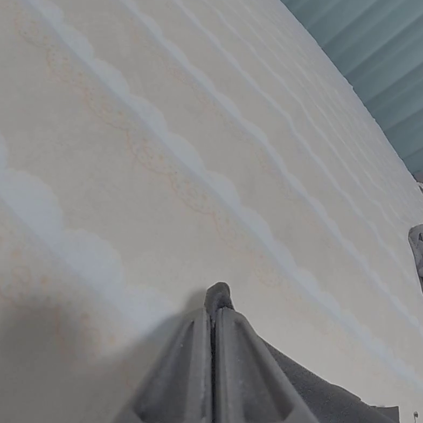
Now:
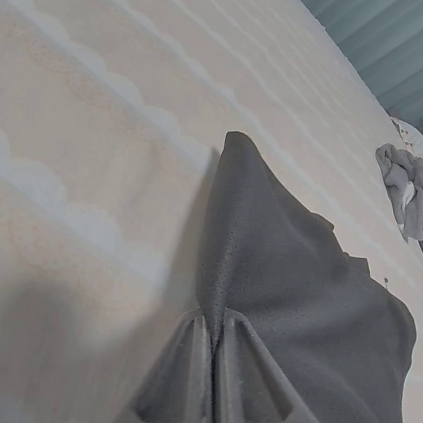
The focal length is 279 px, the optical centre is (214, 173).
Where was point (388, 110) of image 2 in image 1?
[415, 175]
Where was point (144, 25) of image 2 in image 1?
[107, 81]
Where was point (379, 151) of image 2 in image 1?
[412, 232]
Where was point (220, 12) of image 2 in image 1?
[234, 67]
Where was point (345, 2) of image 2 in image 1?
[372, 61]
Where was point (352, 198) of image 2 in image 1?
[385, 313]
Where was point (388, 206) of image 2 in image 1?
[422, 305]
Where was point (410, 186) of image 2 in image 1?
out of view
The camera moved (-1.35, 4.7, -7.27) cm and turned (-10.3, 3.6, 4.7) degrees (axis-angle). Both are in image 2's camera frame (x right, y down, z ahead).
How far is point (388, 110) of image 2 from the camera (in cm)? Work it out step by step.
Match in image 1: (415, 175)
Lens distortion: too large to triangulate
Estimated depth ≈ 152.7 cm
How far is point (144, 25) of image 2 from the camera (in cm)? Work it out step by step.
Match in image 1: (107, 81)
Lens distortion: too large to triangulate
Estimated depth ≈ 18.9 cm
